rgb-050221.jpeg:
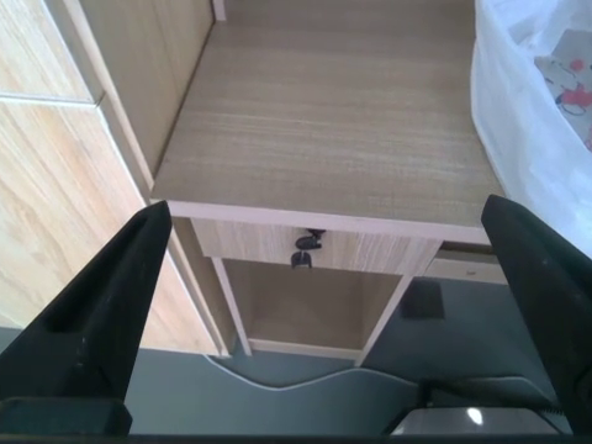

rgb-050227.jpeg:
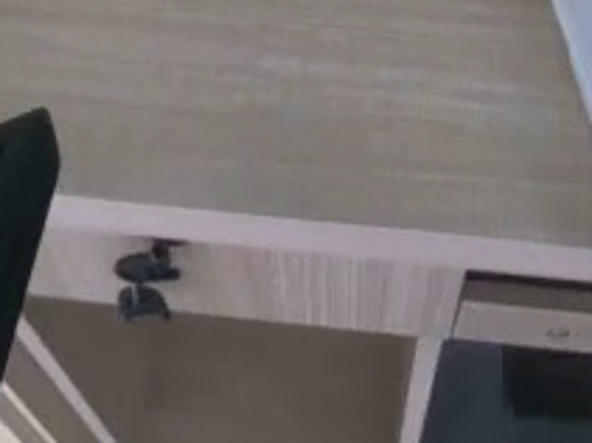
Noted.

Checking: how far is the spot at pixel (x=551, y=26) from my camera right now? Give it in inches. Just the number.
17.5
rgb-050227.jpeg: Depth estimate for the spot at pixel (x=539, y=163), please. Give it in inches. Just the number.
15.9
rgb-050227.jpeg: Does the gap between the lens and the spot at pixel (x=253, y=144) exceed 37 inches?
no
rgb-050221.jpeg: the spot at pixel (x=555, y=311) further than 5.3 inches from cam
no
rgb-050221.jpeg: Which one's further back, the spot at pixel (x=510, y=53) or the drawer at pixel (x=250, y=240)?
drawer at pixel (x=250, y=240)
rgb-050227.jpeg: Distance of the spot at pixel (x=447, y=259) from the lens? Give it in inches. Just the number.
15.8
